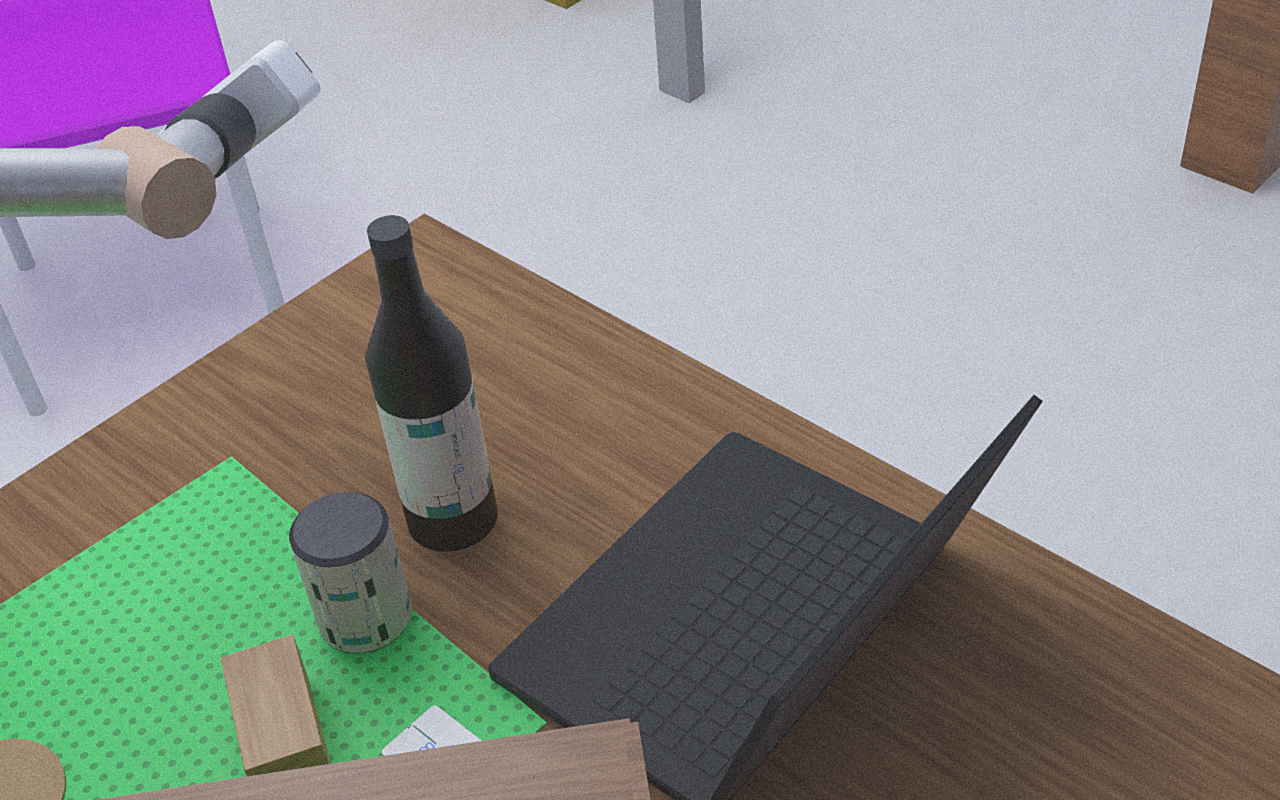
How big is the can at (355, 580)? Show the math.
True size ≈ 12.5 cm
Endpoints: (327, 495), (378, 648)
Size in pixels = √((378 - 327)² + (648 - 495)²) = 161 px
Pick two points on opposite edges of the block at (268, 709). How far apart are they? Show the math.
True size ≈ 5.6 cm
Endpoints: (234, 719), (313, 698)
Size in pixels = √((313 - 234)² + (719 - 698)²) = 82 px
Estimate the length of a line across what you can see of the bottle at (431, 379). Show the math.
True size ≈ 7.4 cm
Endpoints: (374, 394), (470, 370)
Size in pixels = √((470 - 374)² + (394 - 370)²) = 99 px
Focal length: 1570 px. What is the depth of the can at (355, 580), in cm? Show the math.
Depth = focal length × true size / size in pixels = 1570 × 12.5 / 161 = 121.9 cm
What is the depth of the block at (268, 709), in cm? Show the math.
Depth = focal length × true size / size in pixels = 1570 × 5.6 / 82 = 107.2 cm
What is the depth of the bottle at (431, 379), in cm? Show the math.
Depth = focal length × true size / size in pixels = 1570 × 7.4 / 99 = 117.4 cm
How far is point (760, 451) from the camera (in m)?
1.323
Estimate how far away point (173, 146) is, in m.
1.067
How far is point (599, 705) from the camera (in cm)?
114.5
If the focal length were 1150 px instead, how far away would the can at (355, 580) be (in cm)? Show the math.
Depth = focal length × true size / size in pixels = 1150 × 12.5 / 161 = 89.3 cm
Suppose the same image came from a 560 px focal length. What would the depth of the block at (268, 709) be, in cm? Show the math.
Depth = focal length × true size / size in pixels = 560 × 5.6 / 82 = 38.2 cm
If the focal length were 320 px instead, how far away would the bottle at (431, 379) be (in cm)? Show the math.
Depth = focal length × true size / size in pixels = 320 × 7.4 / 99 = 23.9 cm
